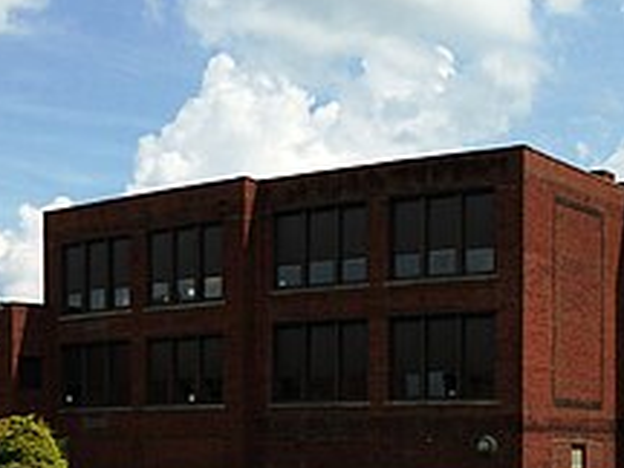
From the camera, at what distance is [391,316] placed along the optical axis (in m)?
57.0

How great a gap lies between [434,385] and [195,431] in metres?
9.96

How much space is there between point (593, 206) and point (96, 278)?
19.1 meters

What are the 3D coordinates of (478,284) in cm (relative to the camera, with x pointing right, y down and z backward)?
(523, 161, -5542)

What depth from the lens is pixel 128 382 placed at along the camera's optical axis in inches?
2544

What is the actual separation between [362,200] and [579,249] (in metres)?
7.33

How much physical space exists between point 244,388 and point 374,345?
5.60 m

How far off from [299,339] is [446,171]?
8.05 meters

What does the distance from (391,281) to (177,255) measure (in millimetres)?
9666

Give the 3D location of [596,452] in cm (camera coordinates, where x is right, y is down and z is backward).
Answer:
(950, 734, -5898)

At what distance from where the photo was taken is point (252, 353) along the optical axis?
199 ft

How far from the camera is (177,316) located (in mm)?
62599

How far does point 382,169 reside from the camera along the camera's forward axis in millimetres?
57501

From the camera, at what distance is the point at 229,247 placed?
200 feet

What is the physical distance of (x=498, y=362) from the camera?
5482 cm

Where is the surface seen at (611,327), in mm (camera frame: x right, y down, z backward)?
(10179, 3238, -60373)

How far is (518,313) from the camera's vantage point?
179ft

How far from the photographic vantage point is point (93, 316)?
6578 centimetres
